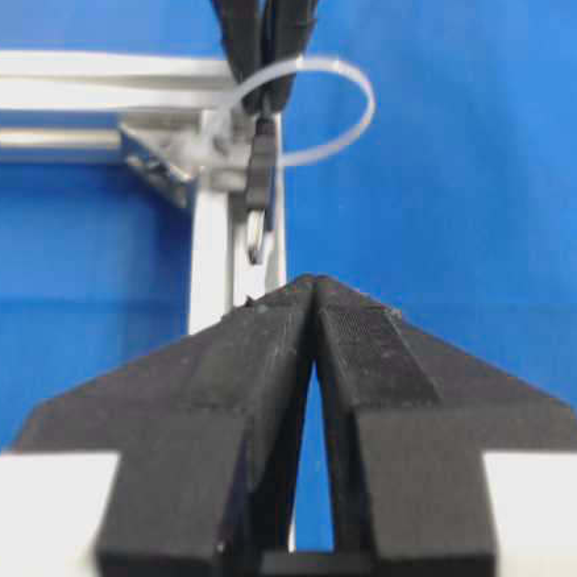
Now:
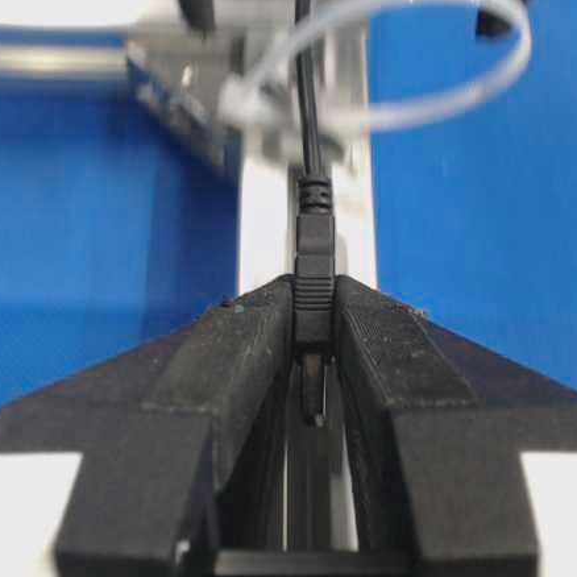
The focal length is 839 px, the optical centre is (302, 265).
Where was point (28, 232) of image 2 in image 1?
[44, 255]
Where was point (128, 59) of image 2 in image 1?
[121, 133]
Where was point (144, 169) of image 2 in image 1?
[129, 213]
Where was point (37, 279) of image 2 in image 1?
[50, 285]
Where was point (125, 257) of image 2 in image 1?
[115, 270]
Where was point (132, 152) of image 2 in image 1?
[120, 202]
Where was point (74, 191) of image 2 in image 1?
[78, 228]
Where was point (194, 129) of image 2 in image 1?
[165, 180]
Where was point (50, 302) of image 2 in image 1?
[60, 300]
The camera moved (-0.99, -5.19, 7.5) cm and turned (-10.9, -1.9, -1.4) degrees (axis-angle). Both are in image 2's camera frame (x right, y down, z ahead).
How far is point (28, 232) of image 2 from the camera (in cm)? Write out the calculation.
In image 1: (44, 255)
Lens distortion: small
Without the rotation = (44, 255) rotated by (10.9, 1.9, 1.4) degrees = (71, 88)
Parallax in y = 88 - 232 = -144 px
Pixels from centre = 88 - 265 = -177 px
Depth = (focal length * move down - pixels from centre * move ahead) / parallax = (839 * (-5.19) - (-177) * 7.5) / (-144) = (-4354.41 - (-1327.5)) / (-144) = -3026.91 / (-144) = 21.0 cm
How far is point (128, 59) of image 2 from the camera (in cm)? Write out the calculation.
In image 1: (121, 133)
Lens distortion: small
Without the rotation = (121, 133) rotated by (10.9, 1.9, 1.4) degrees = (147, -41)
Parallax in y = -41 - 59 = -100 px
Pixels from centre = -41 - 265 = -306 px
Depth = (focal length * move down - pixels from centre * move ahead) / parallax = (839 * (-5.19) - (-306) * 7.5) / (-100) = (-4354.41 - (-2295)) / (-100) = -2059.41 / (-100) = 20.6 cm
